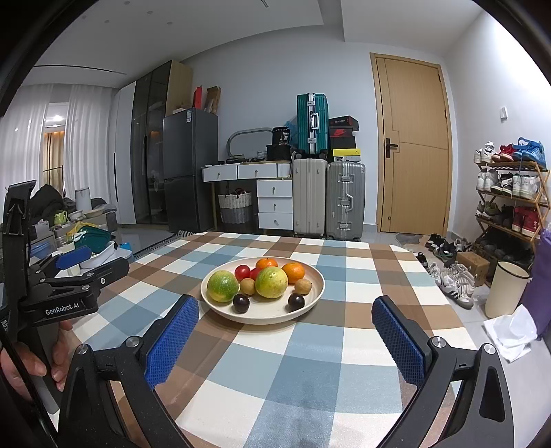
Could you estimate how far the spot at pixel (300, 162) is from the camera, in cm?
About 181.1 cm.
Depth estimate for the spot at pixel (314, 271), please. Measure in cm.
About 36.9 cm.
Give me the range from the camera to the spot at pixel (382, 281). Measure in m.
About 0.373 m.
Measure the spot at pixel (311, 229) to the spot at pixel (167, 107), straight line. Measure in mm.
About 2324 mm.
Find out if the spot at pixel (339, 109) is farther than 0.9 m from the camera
Yes.
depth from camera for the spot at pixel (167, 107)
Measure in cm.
About 195.7 cm.
